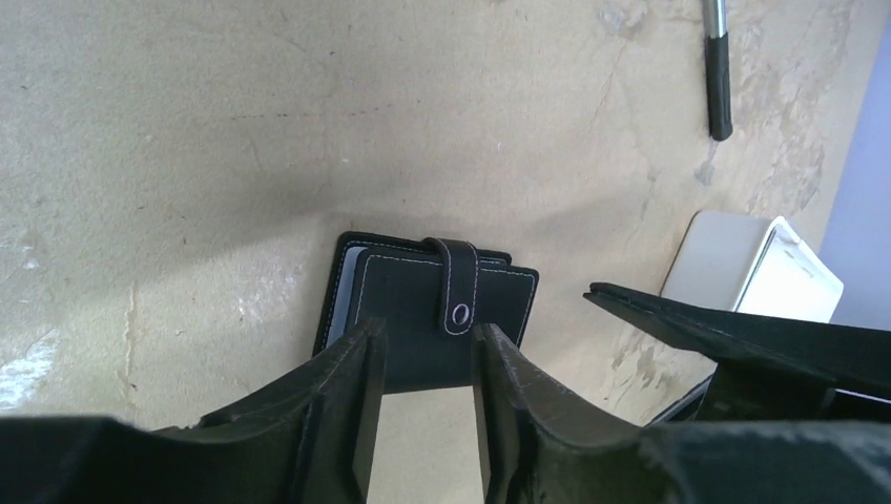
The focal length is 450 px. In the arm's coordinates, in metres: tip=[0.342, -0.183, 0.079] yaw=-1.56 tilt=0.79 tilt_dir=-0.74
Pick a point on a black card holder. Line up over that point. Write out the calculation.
Black card holder: at (437, 286)
Where the gripper would land: (367, 285)
Error right in the image: about 0.033 m
Error up in the image: about -0.006 m
Image right, in the arm's axes = (cos(yaw), sin(yaw)) = (cos(-1.56), sin(-1.56)) = (0.011, -1.000)
Image up, in the arm's axes = (-sin(yaw), cos(yaw)) = (1.000, 0.011)
Move = error right * image right + error up * image up = 0.033 * (0.011, -1.000) + (-0.006) * (1.000, 0.011) = (-0.006, -0.033) m
New position = tip + move = (0.342, -0.183) + (-0.006, -0.033) = (0.336, -0.216) m
Distance to move = sqrt((-0.006)^2 + (-0.033)^2) = 0.034 m
Lined up before moving (within 0.02 m)? 0.034 >= 0.02, so no
